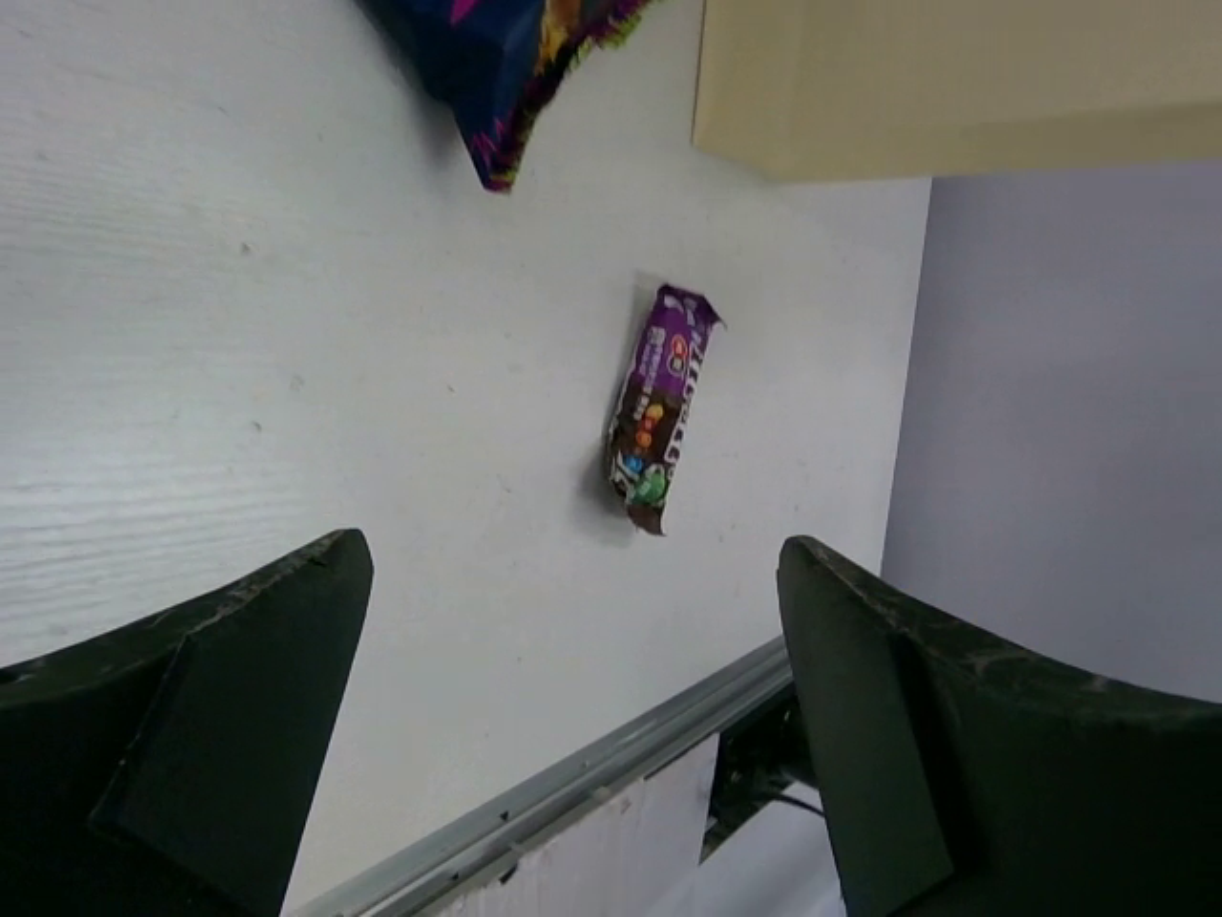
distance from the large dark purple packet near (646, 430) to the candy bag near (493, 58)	7 inches.
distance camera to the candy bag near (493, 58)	10 inches.
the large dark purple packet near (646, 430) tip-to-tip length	5 inches.
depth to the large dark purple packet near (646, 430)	15 inches.
